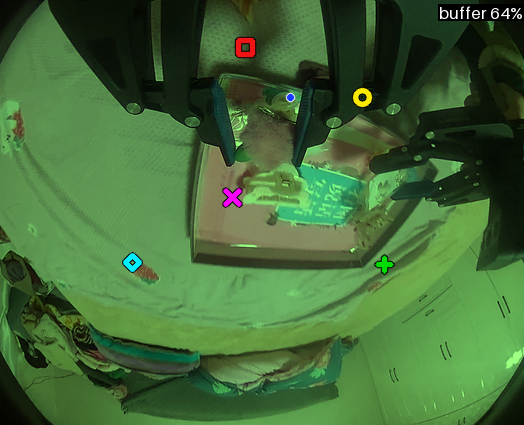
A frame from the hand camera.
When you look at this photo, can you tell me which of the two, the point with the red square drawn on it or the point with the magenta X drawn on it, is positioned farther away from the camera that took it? The point with the magenta X drawn on it
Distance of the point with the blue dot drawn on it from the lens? 0.14 meters
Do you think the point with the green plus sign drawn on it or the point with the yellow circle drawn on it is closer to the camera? The point with the yellow circle drawn on it
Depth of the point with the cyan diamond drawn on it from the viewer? 0.28 meters
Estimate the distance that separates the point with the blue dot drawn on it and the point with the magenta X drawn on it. 0.13 meters
